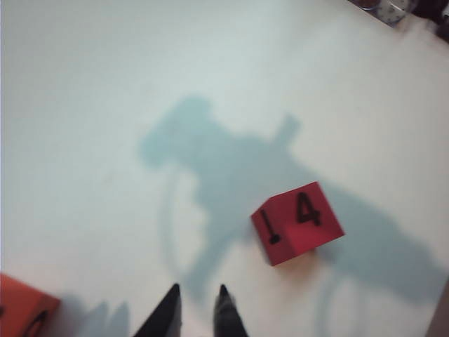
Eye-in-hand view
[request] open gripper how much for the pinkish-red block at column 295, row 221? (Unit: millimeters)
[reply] 68 mm
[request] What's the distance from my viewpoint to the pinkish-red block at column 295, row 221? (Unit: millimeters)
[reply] 259 mm
